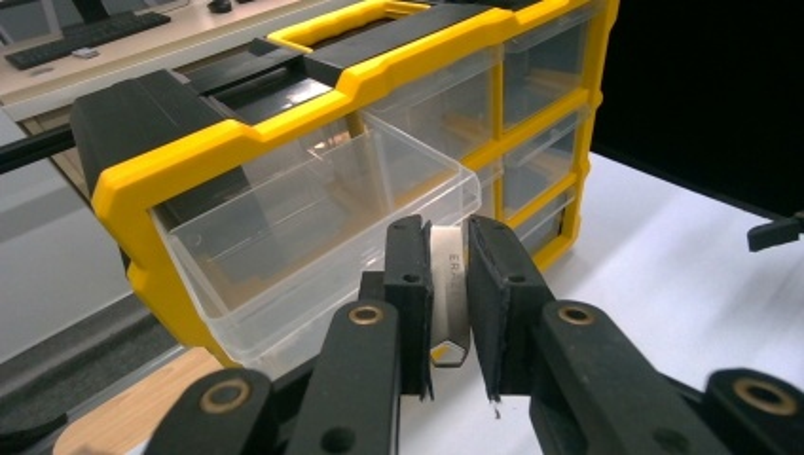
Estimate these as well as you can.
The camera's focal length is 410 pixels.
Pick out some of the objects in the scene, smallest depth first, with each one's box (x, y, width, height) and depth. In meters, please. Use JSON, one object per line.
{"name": "yellow black storage organizer", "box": [72, 0, 546, 375], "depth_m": 0.194}
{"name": "clear plastic drawer", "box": [167, 116, 313, 259], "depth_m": 0.228}
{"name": "clear plastic drawer", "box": [368, 49, 129, 110], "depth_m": 0.288}
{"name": "clear plastic drawer", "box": [502, 2, 97, 127], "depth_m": 0.336}
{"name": "clear plastic drawer", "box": [502, 108, 86, 110], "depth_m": 0.394}
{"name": "light wooden board", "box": [53, 349, 169, 106], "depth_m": 0.451}
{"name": "clear plastic drawer", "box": [514, 190, 61, 64], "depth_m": 0.472}
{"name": "computer monitor", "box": [594, 0, 210, 218], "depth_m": 0.948}
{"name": "black computer keyboard", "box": [6, 11, 165, 59], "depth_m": 1.249}

